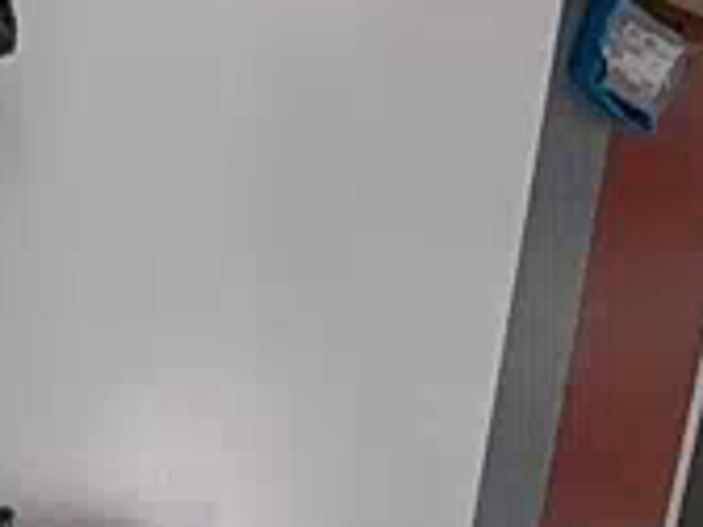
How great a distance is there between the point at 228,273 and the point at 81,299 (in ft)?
0.197

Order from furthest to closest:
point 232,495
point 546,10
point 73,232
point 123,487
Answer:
1. point 546,10
2. point 232,495
3. point 123,487
4. point 73,232

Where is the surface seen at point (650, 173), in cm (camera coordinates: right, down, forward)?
(77.7, -23.3, 234.1)

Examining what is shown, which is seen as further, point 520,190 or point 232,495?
point 520,190

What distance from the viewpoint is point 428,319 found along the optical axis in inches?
17.12

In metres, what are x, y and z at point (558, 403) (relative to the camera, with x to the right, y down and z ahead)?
(0.517, 0.350, 2.246)

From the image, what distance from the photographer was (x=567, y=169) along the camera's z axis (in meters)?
2.036

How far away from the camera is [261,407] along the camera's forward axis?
36.9cm

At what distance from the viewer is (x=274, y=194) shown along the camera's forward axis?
1.148 feet

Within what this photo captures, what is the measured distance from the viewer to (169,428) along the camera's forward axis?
33.7cm

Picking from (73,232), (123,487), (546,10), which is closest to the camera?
(73,232)

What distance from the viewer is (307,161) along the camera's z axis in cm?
35.8

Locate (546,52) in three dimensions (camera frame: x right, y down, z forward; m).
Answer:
(0.098, -0.106, 0.456)

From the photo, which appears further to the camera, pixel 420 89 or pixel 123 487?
pixel 420 89

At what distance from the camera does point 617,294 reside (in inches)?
92.17

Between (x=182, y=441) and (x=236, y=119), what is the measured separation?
0.122 meters

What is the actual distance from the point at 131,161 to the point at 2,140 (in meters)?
0.045

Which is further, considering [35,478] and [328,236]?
[328,236]

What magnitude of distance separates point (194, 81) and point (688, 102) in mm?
2337

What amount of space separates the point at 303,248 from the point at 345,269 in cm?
2.7

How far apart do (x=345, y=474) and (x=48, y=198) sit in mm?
198

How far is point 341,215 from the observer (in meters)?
0.378

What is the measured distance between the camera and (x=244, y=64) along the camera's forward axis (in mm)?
326
